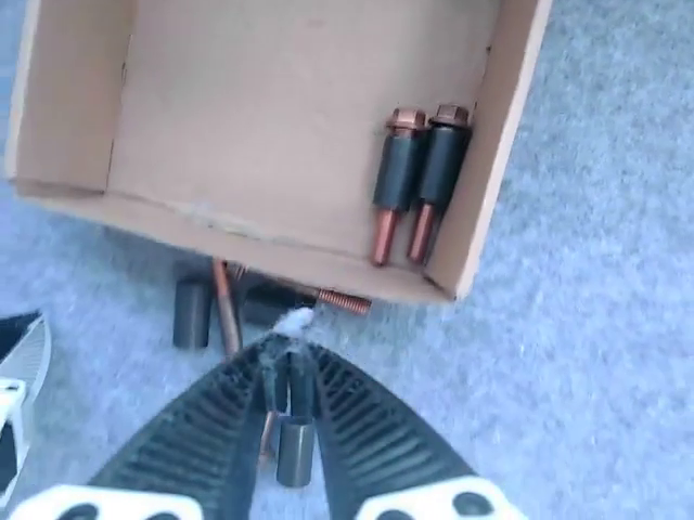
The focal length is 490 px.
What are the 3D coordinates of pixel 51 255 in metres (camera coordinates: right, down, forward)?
(-0.167, -0.003, 0.269)

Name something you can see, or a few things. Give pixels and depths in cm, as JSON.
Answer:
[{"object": "box", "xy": [271, 98], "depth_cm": 25.1}]

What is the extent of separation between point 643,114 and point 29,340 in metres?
0.329

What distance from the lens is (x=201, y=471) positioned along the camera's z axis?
82 millimetres

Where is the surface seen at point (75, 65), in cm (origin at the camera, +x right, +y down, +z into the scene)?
(-12.5, -8.7, 22.0)

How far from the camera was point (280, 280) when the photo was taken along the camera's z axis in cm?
25.6

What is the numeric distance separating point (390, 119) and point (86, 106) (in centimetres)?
14.6

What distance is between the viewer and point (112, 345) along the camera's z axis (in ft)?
0.888

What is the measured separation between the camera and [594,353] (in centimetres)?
24.6

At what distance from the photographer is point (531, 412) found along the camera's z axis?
25.0 centimetres

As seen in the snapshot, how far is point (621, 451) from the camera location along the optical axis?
0.822 feet

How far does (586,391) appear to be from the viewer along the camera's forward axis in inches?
9.78

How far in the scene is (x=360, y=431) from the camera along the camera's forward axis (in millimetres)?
94

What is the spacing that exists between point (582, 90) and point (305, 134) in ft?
0.456

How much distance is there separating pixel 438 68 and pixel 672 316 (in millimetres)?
169
